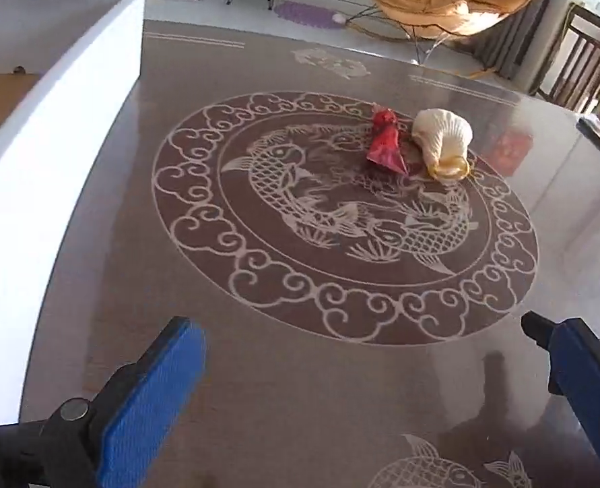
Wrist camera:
Input: For the white box located at (48, 113) and the white pouch located at (443, 140), which is farther from the camera? Answer in a sentence.
Output: The white pouch is farther.
Input: What is the distance between pixel (316, 255) and the red pouch located at (386, 145), measured point to point? Tell me briefly.
Output: approx 15.1 centimetres
Input: Which one is more distant from the lens: pixel (349, 10) or the red pouch located at (386, 145)? Answer in a sentence.
Output: Pixel (349, 10) is deeper.
Input: distance from camera to pixel (301, 52)? Answer in a sentence.
Output: The camera is 58.4 centimetres from pixel (301, 52).
Input: Tell me how far into the scene pixel (169, 204) sits, measured from the camera. Tell me briefly.
Output: About 31.0 centimetres.
Input: What's the distance to pixel (330, 93) from the camera position? Tell me briefly.
Output: Roughly 50.4 centimetres.
Input: I'd like to know which is nearer the camera: pixel (316, 255) or pixel (339, 1). Answer in a sentence.
Output: Pixel (316, 255) is the nearer one.
Input: how far apart pixel (339, 1) and the white pouch located at (443, 140)
Tell me briefly.
Output: Estimated: 255.3 centimetres.
